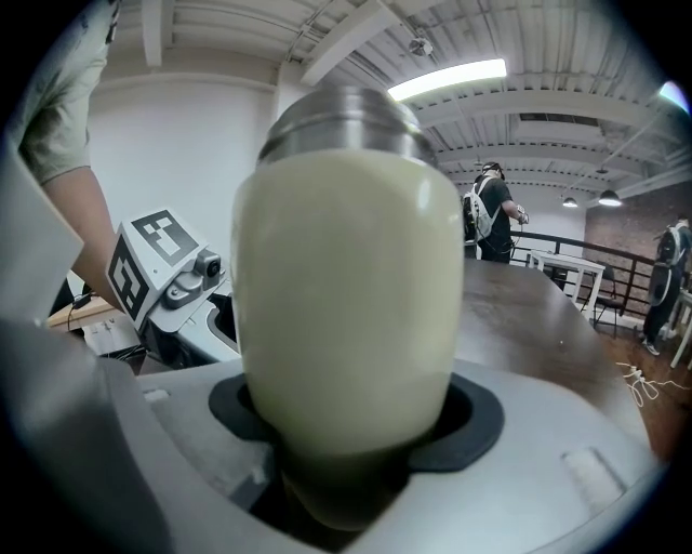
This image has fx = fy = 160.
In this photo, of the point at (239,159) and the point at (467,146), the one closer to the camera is the point at (239,159).
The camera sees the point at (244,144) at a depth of 111.8 cm.
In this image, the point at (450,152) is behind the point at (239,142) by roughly 188.7 cm.
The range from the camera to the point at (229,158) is 107.5 cm.
